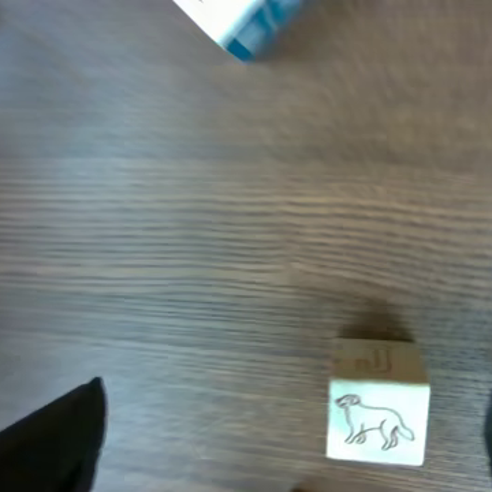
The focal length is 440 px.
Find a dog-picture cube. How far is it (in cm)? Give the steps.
Location: (377, 402)
Edge pixels: (374, 462), (382, 340)
Apparent size = √((382 - 374)² + (462 - 340)²) = 122 px
Real size ≈ 3.9 cm
Depth = focal length × real size / apparent size = 440 × 3.9 / 122 = 14.1 cm
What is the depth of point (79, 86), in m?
0.153
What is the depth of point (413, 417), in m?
0.133
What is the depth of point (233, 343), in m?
0.169
